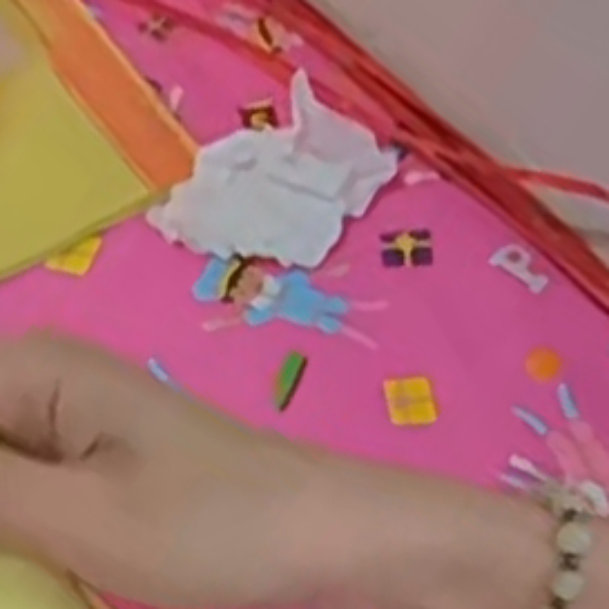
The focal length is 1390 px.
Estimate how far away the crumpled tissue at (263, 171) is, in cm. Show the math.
Edges: (306, 74), (166, 238)
Real size ~ 8.7 cm
Size in pixels = sqrt((306 - 166)**2 + (238 - 74)**2) = 216 px
Distance = focal length * real size / size in pixels = 1390 * 8.7 / 216 = 56.0 cm
